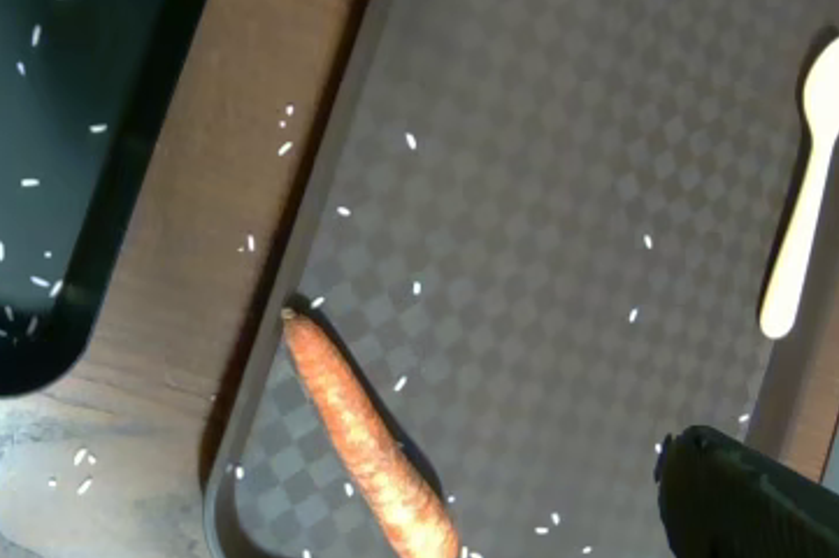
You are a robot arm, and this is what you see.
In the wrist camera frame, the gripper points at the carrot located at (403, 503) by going down.
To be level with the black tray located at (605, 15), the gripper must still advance 278 millimeters.
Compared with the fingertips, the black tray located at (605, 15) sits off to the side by 131 millimeters right.
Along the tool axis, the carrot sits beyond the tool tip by 146 millimeters.
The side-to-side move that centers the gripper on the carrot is 34 millimeters right.
